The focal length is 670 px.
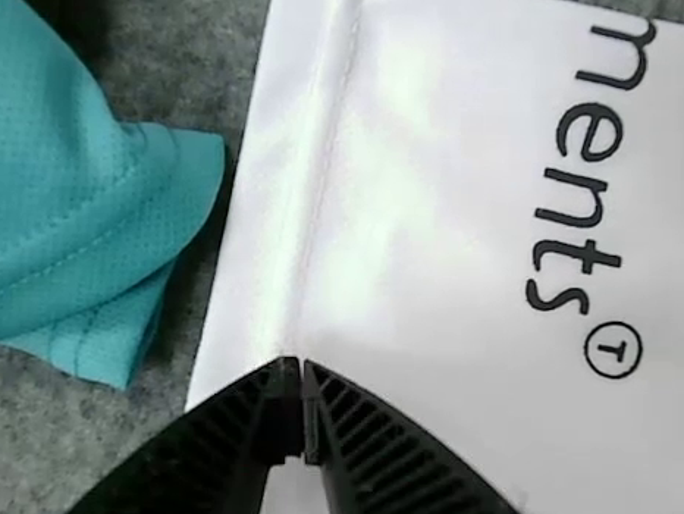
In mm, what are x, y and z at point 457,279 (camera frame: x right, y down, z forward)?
(24, 5, 138)

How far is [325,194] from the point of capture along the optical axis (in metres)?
0.138

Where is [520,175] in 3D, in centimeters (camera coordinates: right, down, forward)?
(3.6, -1.7, 13.8)

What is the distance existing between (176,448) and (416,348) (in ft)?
0.185

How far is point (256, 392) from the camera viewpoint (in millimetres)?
117

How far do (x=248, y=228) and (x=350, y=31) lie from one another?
0.046 m

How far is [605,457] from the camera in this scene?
0.136 meters

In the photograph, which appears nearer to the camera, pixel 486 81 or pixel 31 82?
pixel 31 82

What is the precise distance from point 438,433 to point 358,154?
0.060 metres

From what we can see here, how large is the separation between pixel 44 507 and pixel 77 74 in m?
0.093

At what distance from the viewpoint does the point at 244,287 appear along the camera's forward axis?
0.454 feet

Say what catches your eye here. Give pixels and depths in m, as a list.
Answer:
- white shirt [490,174]: 0.138 m

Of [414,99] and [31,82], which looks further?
[414,99]

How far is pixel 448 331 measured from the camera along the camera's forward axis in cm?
13.8

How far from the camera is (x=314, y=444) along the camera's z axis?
112 mm

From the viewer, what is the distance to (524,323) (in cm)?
13.7

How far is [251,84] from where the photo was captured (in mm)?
144
